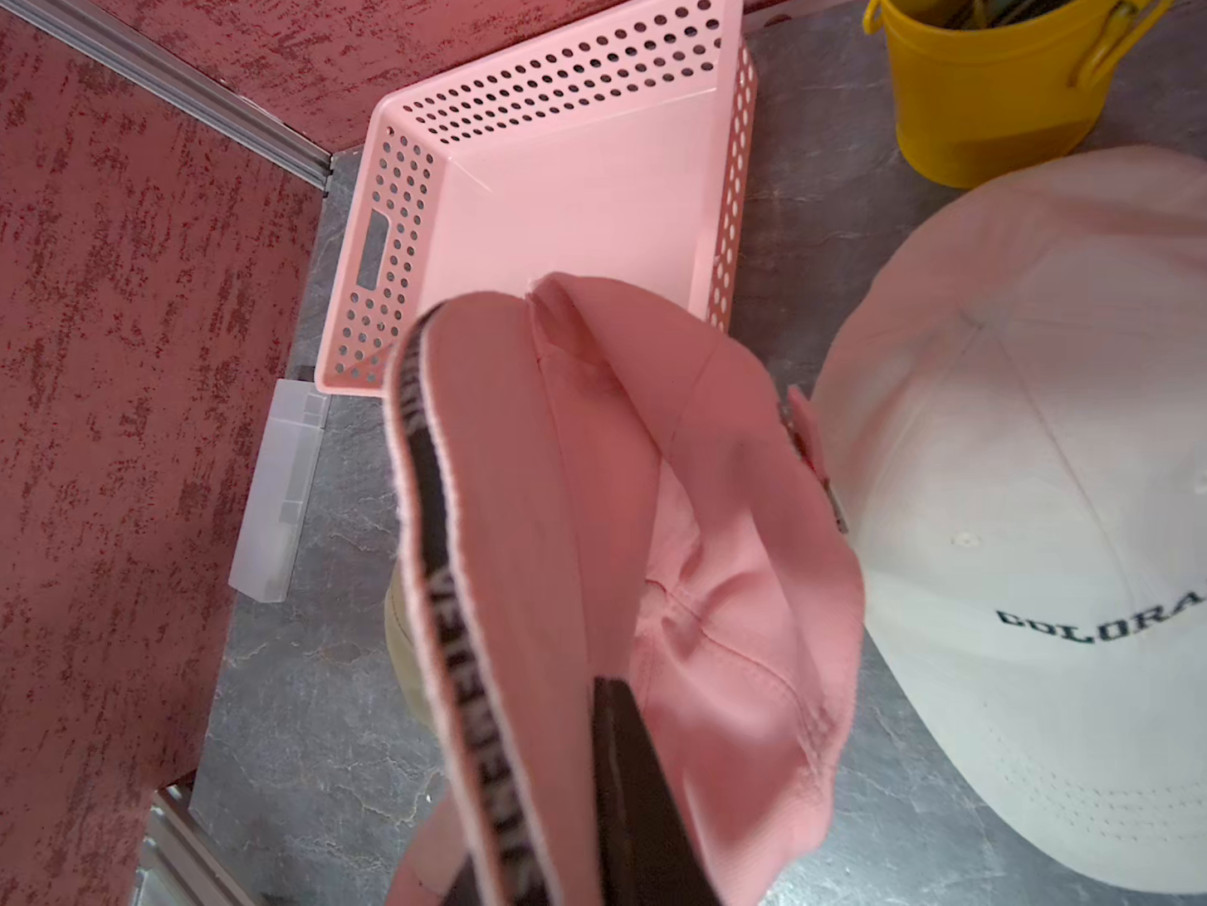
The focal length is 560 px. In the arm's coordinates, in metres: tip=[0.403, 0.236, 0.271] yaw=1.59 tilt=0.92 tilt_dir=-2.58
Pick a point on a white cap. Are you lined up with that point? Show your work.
White cap: at (1078, 392)
Spot straight below the gripper: (847, 623)
Error right in the image ≈ 0.094 m
Error up in the image ≈ 0.074 m
Image right, in the arm's axes = (cos(yaw), sin(yaw)) = (cos(1.59), sin(1.59)) = (-0.019, 1.000)
Image up, in the arm's axes = (-sin(yaw), cos(yaw)) = (-1.000, -0.019)
Move = error right · image right + error up · image up = 0.094 · (-0.019, 1.000) + 0.074 · (-1.000, -0.019) = (-0.076, 0.093) m
Target = tip + move = (0.403, 0.236) + (-0.076, 0.093) = (0.327, 0.329) m
Length of the move = √((-0.076)² + 0.093²) = 0.120 m
Lined up (within 0.02 m)? 0.120 ≥ 0.02, so no
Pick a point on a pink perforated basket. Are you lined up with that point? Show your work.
Pink perforated basket: at (564, 156)
Spot straight below the gripper: (847, 623)
Error right in the image ≈ -0.175 m
Error up in the image ≈ 0.334 m
Image right, in the arm's axes = (cos(yaw), sin(yaw)) = (cos(1.59), sin(1.59)) = (-0.019, 1.000)
Image up, in the arm's axes = (-sin(yaw), cos(yaw)) = (-1.000, -0.019)
Move = error right · image right + error up · image up = -0.175 · (-0.019, 1.000) + 0.334 · (-1.000, -0.019) = (-0.331, -0.181) m
Target = tip + move = (0.403, 0.236) + (-0.331, -0.181) = (0.072, 0.055) m
Length of the move = √((-0.331)² + (-0.181)²) = 0.377 m
Lined up (within 0.02 m)? 0.377 ≥ 0.02, so no
